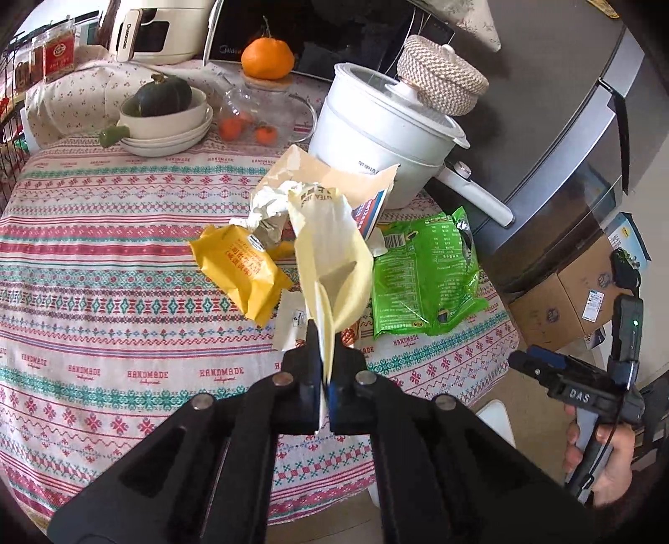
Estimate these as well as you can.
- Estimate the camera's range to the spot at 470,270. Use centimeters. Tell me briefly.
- Looking through the camera, the spot at 470,270 is about 27.7 centimeters away.
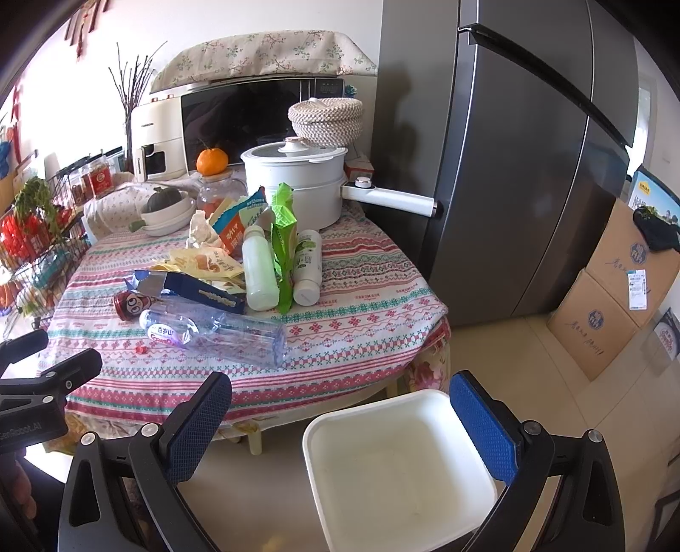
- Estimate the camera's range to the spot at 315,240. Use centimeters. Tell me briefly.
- Looking through the camera, the spot at 315,240 is about 45.5 centimeters away.
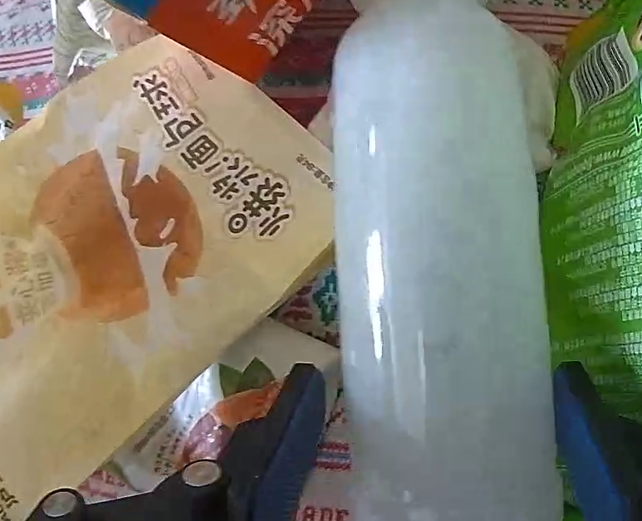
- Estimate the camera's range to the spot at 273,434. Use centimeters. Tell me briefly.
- Looking through the camera, the spot at 273,434 is about 9.1 centimeters away.
